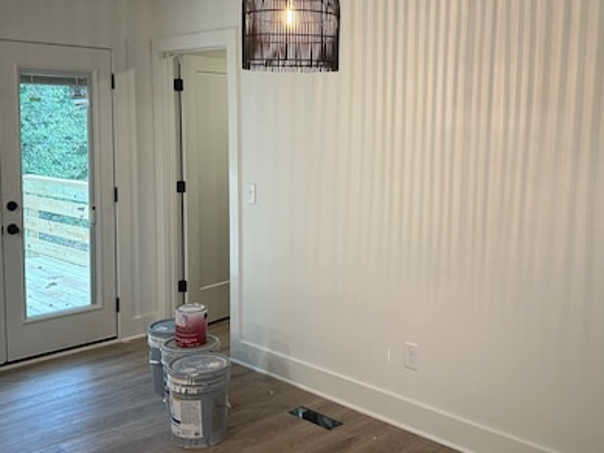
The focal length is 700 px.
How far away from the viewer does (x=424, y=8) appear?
11.1 ft

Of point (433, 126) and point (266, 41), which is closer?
point (266, 41)

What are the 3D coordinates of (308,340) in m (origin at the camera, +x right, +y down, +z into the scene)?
(0.04, 0.67, 4.24)

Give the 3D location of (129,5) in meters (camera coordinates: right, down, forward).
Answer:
(-1.21, -1.56, 4.93)

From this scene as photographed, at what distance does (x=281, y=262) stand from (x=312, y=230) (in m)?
0.36

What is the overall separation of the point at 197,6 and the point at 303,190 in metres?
1.54

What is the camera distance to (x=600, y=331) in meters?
2.90

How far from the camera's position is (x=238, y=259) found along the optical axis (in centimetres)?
464

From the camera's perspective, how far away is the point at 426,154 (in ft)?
11.3

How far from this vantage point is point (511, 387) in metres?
3.24

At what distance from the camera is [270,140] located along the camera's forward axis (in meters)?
4.30

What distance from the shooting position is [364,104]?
3.72 metres

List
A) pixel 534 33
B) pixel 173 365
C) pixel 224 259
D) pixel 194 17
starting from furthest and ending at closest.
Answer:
pixel 224 259
pixel 194 17
pixel 173 365
pixel 534 33

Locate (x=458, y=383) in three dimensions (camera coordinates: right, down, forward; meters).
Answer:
(0.77, 0.77, 3.46)

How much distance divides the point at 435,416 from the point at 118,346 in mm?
2458

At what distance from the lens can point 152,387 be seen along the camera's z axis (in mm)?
4231

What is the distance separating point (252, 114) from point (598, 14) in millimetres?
2258

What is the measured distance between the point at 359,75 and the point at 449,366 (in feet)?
5.18

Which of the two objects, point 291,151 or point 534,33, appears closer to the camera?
point 534,33

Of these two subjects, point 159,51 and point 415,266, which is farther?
point 159,51

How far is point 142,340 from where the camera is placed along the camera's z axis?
5.20 m

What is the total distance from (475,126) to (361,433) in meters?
1.66

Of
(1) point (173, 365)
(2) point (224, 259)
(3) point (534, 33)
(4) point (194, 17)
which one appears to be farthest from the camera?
(2) point (224, 259)
